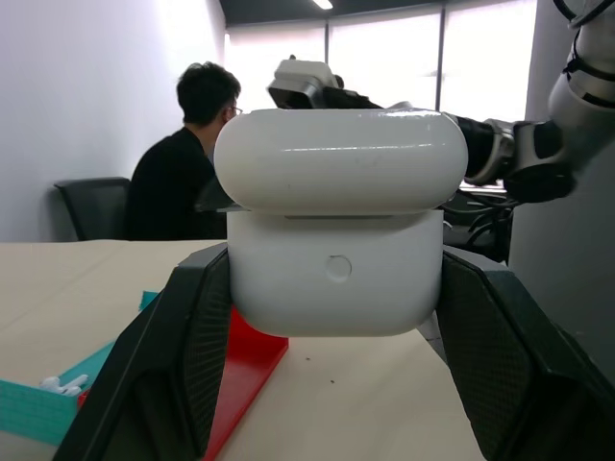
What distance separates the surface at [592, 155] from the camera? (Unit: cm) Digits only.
34
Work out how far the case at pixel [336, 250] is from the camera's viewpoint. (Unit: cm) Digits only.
8
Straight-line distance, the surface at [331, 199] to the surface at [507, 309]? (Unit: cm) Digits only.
4
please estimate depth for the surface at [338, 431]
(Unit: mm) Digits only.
241
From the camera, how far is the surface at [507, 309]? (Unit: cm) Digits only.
7
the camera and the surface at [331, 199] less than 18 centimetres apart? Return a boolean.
true
